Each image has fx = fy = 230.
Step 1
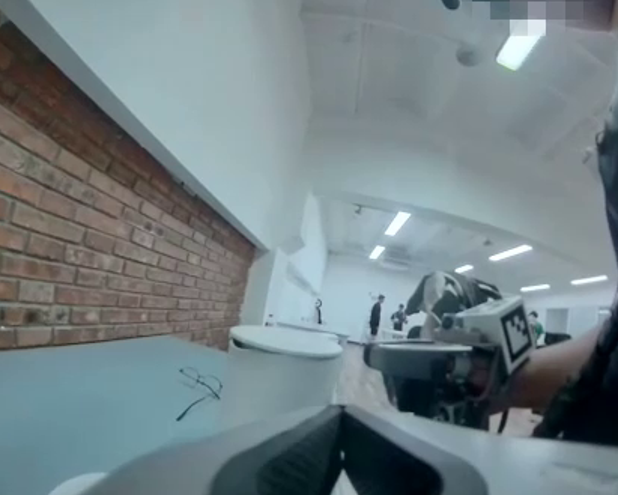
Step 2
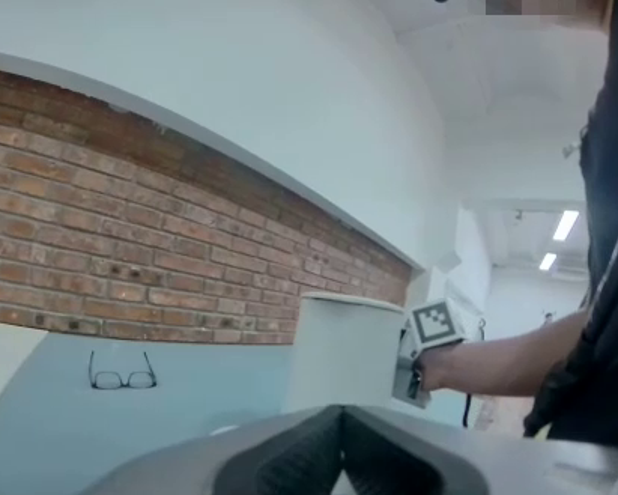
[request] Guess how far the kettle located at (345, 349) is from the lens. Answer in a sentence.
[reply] I'd say 0.21 meters.
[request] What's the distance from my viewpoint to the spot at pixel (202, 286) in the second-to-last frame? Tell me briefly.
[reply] 1.22 meters from the camera.
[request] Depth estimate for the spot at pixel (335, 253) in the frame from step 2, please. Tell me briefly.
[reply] 1.20 meters or so.
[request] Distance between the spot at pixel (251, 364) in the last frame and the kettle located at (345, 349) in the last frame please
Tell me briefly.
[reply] Around 0.55 meters, point to point.
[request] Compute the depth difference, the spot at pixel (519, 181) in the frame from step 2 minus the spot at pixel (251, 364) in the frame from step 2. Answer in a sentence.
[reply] The spot at pixel (519, 181) in the frame from step 2 is 0.79 meters farther back.
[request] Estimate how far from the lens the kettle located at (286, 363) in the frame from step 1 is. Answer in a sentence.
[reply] It's 0.19 meters away.
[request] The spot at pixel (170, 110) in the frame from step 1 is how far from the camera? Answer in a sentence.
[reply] It's roughly 0.66 meters from the lens.
